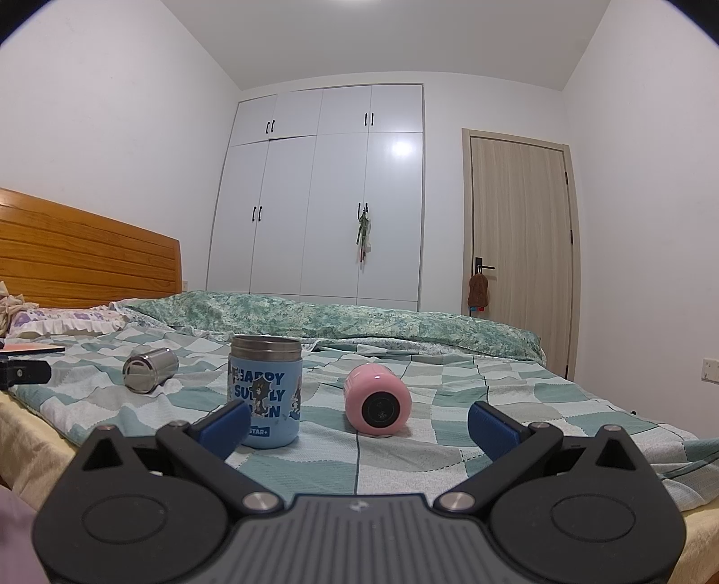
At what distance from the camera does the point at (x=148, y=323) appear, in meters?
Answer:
1.23
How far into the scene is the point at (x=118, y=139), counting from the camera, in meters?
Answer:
1.41
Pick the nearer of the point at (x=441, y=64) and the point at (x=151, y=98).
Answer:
point at (x=151, y=98)
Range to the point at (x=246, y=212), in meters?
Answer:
2.59
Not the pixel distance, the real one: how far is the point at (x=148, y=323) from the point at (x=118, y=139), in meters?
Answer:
1.29
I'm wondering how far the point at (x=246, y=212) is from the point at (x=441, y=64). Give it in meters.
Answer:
2.18
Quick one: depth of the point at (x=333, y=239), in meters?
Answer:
2.47
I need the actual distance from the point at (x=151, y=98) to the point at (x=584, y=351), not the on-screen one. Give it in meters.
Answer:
3.63
